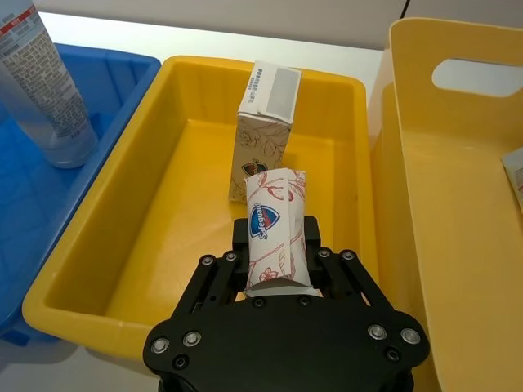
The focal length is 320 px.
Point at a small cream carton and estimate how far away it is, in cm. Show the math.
Pixel: (265, 112)
Endpoints: (236, 128), (287, 140)
Size in the image = sqrt((287 - 236)**2 + (140 - 128)**2) = 52 px
True size ~ 3.0 cm
Distance from the camera = focal length * true size / size in the image = 320 * 3.0 / 52 = 18.5 cm
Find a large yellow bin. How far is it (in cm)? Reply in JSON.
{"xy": [449, 222], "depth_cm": 28.6}
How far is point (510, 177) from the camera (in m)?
0.310
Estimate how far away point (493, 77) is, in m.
0.429
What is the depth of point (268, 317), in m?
0.113
